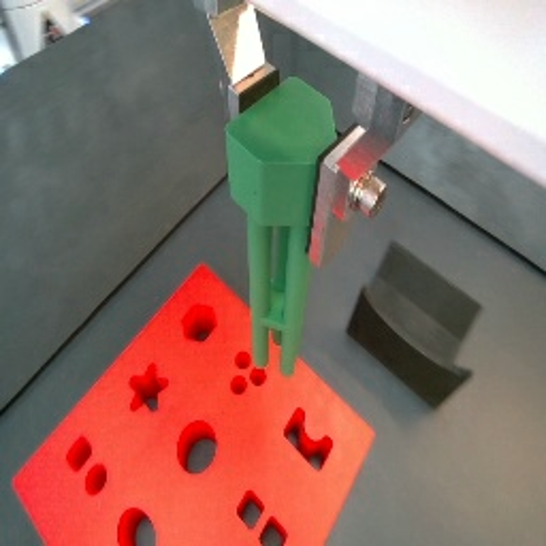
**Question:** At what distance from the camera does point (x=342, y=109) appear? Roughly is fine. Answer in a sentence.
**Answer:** Point (x=342, y=109) sits 58cm from the camera.

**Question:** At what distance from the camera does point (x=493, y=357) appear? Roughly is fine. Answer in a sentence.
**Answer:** Point (x=493, y=357) sits 40cm from the camera.

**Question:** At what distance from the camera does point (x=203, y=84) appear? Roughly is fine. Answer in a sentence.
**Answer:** Point (x=203, y=84) sits 49cm from the camera.

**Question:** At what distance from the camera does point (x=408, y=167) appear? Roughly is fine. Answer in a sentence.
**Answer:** Point (x=408, y=167) sits 52cm from the camera.

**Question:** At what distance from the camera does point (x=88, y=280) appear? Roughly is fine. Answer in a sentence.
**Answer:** Point (x=88, y=280) sits 40cm from the camera.

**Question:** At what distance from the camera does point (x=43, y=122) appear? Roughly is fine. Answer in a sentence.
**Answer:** Point (x=43, y=122) sits 37cm from the camera.

